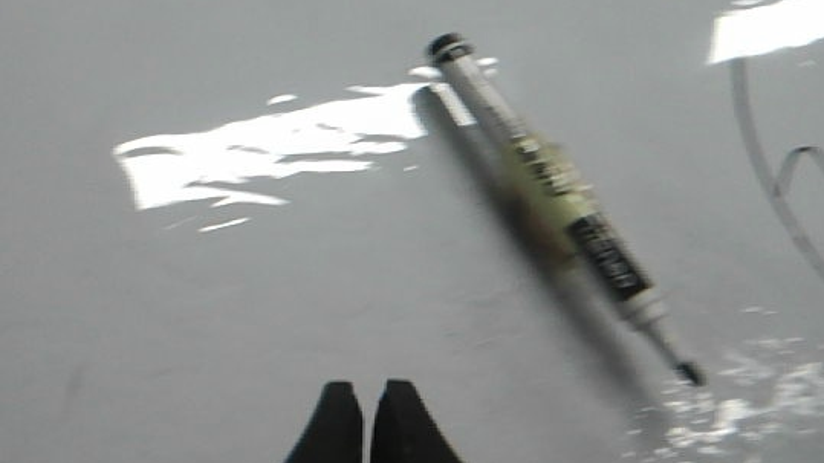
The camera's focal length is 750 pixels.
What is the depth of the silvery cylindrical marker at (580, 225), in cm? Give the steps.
Physical size ≈ 14.0 cm
Edge pixels: (439, 38), (699, 384)
Apparent size = sqrt((699 - 439)^2 + (384 - 38)^2) = 433 px
Depth = focal length * physical size / apparent size = 750 * 14.0 / 433 = 24.2 cm
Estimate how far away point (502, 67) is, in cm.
27.1
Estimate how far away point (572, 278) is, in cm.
24.6
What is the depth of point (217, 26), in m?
0.253
